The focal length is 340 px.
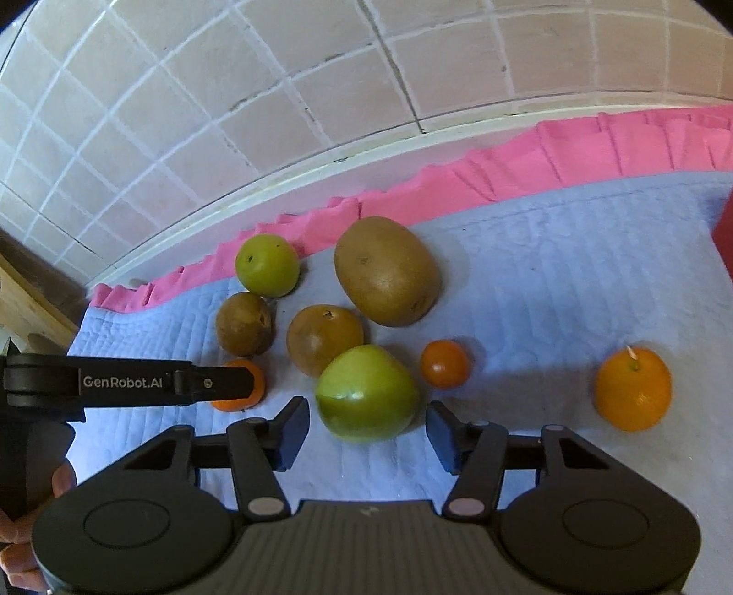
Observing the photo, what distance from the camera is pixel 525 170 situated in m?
0.222

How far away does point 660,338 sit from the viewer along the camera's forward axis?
15.7 cm

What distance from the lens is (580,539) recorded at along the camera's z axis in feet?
0.135

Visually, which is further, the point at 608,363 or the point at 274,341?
the point at 274,341

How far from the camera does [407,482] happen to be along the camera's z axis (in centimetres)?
17.9

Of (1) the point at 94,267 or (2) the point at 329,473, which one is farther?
(1) the point at 94,267

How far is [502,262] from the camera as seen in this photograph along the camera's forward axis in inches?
8.32

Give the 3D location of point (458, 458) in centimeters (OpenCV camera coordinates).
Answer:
(2.5, 3.8, 8.9)

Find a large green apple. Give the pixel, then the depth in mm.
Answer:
[366,393], 160 mm

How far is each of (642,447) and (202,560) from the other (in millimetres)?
198

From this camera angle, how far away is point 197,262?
0.391 m

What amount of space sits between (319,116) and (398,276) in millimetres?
164

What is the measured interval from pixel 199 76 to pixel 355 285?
220mm

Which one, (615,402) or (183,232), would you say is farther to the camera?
(183,232)

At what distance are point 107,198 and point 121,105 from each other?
0.491ft

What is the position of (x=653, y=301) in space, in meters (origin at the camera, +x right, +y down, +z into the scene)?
(0.180, -0.014, 0.165)

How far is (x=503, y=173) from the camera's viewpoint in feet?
0.741

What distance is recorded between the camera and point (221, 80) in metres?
0.204

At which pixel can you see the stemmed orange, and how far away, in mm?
(631,388), 128 mm
